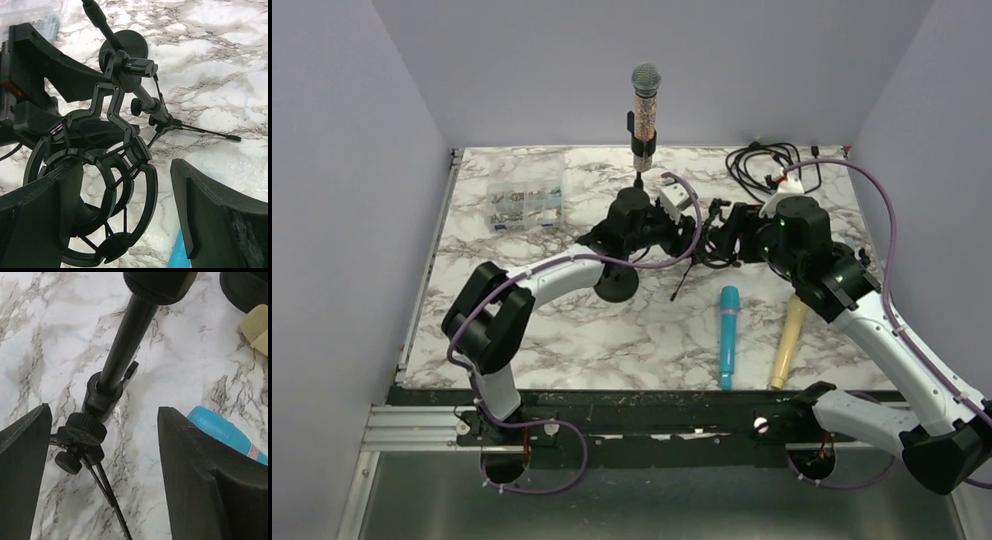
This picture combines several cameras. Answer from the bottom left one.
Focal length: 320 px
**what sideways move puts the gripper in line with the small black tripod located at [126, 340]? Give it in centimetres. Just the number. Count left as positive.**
-0.9

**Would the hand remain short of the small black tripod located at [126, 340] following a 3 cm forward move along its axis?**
no

